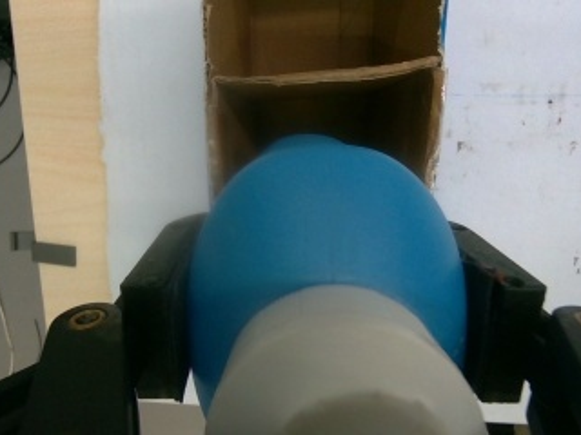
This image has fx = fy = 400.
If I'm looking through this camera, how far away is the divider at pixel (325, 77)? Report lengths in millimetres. about 169 millimeters
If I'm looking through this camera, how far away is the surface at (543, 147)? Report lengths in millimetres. about 331 millimeters
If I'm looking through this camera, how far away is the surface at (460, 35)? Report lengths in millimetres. about 315 millimeters
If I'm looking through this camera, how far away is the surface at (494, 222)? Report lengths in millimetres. about 344 millimeters
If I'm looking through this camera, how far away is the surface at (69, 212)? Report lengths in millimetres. about 378 millimeters
